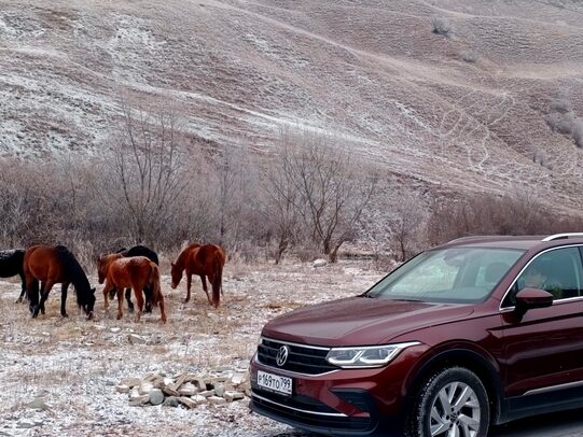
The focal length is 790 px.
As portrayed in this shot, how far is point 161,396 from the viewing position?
8.03 m

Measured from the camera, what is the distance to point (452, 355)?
5965 mm

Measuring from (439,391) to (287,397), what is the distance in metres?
1.18

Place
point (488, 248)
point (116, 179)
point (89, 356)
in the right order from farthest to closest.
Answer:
point (116, 179) > point (89, 356) > point (488, 248)

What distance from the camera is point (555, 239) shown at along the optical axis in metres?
7.13

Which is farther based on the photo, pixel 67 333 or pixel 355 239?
pixel 355 239

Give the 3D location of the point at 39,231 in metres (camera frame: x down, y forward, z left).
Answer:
(0.40, 22.90, 7.22)

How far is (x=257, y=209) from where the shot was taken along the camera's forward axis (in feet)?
96.3

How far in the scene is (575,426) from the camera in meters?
7.19

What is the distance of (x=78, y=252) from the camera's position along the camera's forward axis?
865 inches

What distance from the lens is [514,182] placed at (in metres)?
49.9

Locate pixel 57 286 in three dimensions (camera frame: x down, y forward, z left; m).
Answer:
(1.53, 17.71, 5.20)

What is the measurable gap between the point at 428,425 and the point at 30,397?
4263mm

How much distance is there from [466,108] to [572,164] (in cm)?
1069

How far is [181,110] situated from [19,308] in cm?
3134

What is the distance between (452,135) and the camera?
5821 centimetres

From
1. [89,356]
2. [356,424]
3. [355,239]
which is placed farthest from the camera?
[355,239]

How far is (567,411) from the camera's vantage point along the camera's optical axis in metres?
7.73

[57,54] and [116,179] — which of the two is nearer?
[116,179]

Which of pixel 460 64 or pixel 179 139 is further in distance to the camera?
pixel 460 64

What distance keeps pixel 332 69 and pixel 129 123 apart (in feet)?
132

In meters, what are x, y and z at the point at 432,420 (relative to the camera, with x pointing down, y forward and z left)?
(1.53, 5.87, -1.07)

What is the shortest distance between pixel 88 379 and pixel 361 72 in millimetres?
57415
